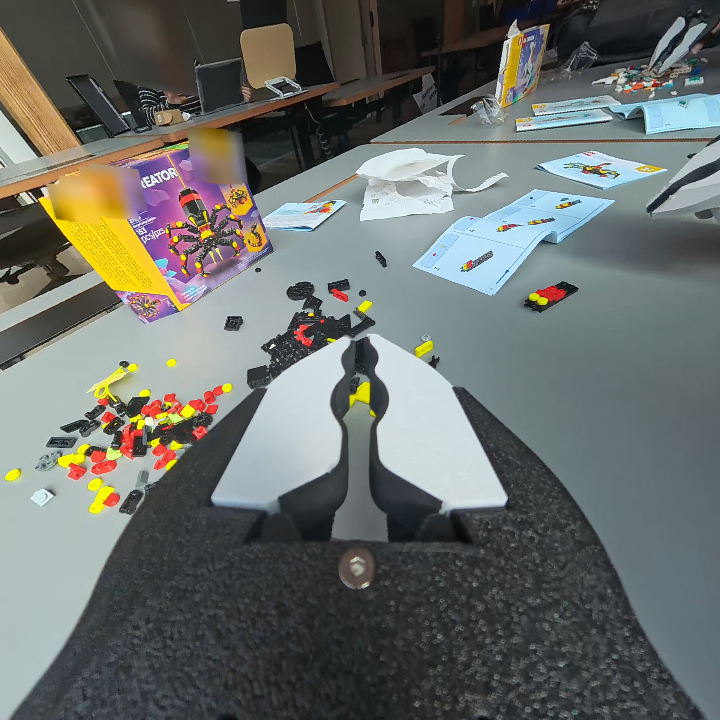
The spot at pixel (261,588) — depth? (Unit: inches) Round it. Approx. 2 in.
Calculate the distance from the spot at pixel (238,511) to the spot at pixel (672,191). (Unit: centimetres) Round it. Approx. 37 cm.
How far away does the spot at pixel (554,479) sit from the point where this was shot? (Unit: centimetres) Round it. Approx. 7 cm.
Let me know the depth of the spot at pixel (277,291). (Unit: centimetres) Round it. Approx. 36 cm.
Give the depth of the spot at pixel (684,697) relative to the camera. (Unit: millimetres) Approx. 41 mm.
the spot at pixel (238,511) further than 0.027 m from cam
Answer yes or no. Yes.
